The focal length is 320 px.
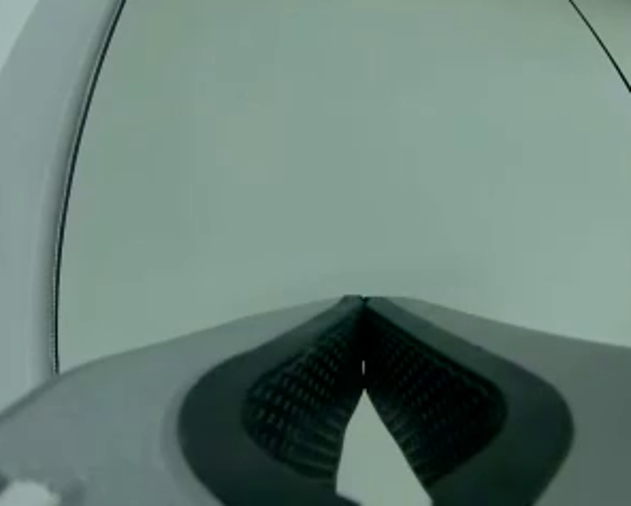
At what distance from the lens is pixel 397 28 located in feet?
2.172

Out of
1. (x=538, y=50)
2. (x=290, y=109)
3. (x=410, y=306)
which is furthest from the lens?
(x=538, y=50)

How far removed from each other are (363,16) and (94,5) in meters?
0.643

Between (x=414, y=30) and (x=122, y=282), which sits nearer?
(x=122, y=282)

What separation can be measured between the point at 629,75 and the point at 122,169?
1729mm

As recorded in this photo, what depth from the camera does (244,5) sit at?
0.614m

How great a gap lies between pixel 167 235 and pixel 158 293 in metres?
0.090

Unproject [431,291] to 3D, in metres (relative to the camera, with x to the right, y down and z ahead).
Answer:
(0.199, 0.073, 0.555)

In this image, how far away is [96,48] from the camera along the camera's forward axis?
52.8cm

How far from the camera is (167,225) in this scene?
1.690ft

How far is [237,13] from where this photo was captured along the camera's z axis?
1.989 feet

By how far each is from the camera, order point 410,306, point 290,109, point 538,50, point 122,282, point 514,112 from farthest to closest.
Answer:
point 538,50 > point 514,112 > point 290,109 > point 122,282 > point 410,306

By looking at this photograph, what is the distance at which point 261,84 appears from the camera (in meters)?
0.582

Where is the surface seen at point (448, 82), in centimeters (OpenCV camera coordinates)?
(32.2, -39.7, 65.0)

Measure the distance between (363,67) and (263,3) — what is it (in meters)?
0.309

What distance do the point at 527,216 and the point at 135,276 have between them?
0.748 metres

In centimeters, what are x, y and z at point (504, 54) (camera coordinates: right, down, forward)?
(54.9, -54.4, 70.3)

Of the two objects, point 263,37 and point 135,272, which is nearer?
point 135,272

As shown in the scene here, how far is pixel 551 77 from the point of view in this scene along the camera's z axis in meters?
0.716

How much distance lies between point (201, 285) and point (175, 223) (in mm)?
108

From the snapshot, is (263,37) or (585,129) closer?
(263,37)

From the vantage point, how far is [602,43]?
82.7 centimetres

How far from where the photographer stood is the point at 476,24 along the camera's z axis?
71.5cm
